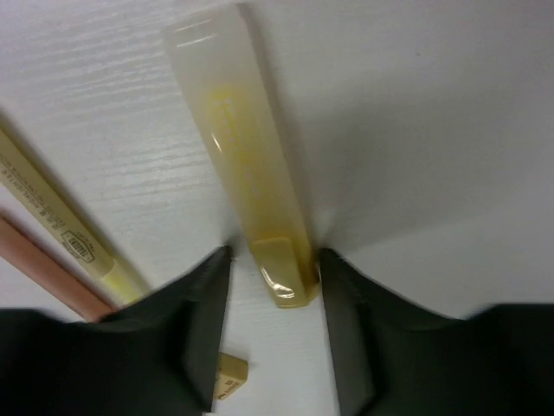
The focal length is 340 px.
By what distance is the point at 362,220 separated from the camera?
0.434 feet

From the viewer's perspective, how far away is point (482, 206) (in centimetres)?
12.7

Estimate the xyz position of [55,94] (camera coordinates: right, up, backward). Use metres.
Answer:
(-0.068, 0.035, -0.105)

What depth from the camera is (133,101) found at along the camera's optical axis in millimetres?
106

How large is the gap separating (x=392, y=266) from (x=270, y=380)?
0.124 meters

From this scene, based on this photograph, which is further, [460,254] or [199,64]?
[460,254]

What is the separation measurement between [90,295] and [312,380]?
14.3cm

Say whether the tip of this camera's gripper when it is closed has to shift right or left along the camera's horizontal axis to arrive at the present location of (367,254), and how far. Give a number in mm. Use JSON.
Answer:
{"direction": "right", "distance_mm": 39}

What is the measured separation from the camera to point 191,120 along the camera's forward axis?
0.109 meters

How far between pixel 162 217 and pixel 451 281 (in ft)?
0.424

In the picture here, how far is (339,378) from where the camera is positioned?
0.103 metres

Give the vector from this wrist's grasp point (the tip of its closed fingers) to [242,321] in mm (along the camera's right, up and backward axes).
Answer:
(-16, -39, -29)

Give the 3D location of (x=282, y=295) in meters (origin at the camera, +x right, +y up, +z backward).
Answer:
(0.003, -0.035, -0.135)

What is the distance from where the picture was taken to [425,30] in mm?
91

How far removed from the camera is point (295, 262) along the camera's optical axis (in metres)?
0.126

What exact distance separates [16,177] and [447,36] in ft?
0.473

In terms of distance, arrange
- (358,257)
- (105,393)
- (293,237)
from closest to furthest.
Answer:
(105,393)
(293,237)
(358,257)

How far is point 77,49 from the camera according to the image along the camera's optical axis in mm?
97

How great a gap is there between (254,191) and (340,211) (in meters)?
0.037

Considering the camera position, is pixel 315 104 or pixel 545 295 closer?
pixel 315 104

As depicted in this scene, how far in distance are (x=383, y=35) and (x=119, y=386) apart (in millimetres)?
100

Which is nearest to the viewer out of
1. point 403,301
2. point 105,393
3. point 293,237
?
point 105,393

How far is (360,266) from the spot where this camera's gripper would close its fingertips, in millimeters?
38

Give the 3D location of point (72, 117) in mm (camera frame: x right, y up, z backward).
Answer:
(-66, 29, -110)

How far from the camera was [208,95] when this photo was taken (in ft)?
0.320

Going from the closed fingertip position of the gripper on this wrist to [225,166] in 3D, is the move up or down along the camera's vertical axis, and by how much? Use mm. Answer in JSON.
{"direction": "up", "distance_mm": 33}

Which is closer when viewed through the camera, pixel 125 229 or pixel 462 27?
pixel 462 27
